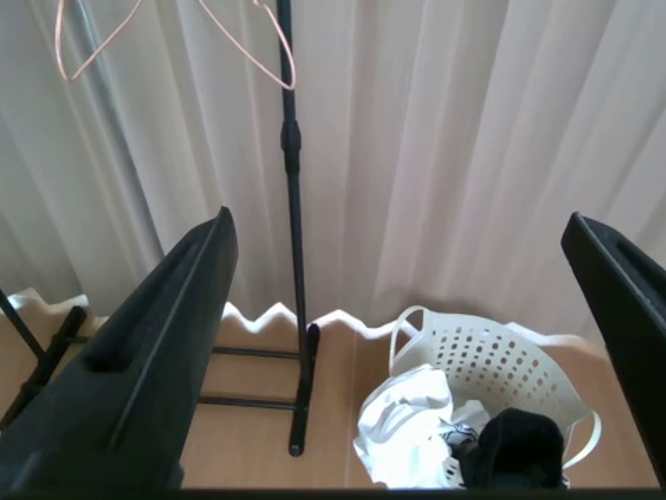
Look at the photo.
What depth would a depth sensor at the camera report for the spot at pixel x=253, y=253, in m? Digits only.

1.288

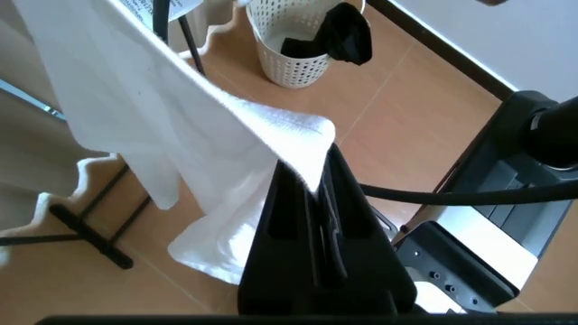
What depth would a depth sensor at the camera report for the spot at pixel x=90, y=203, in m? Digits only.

1.210

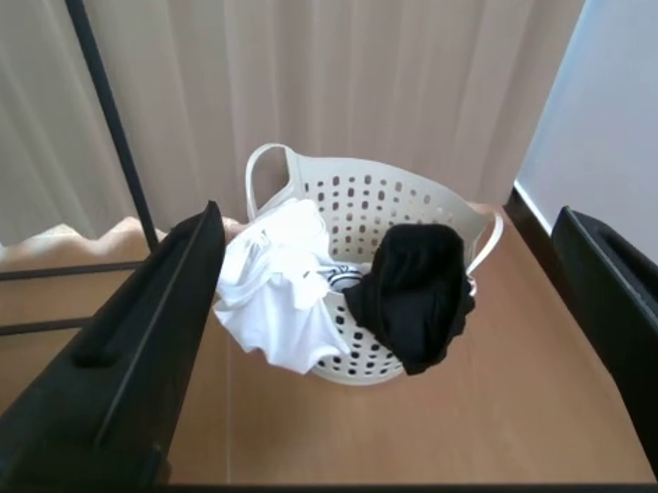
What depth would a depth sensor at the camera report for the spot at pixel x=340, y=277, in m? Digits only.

0.772

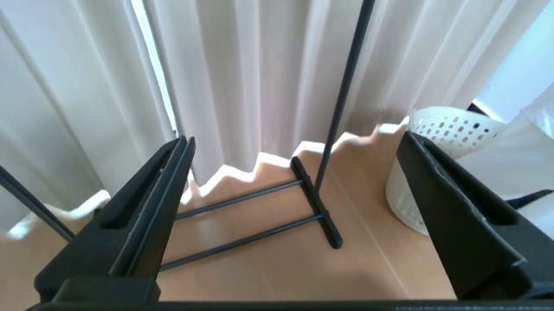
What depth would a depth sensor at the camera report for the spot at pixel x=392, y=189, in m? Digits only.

1.036

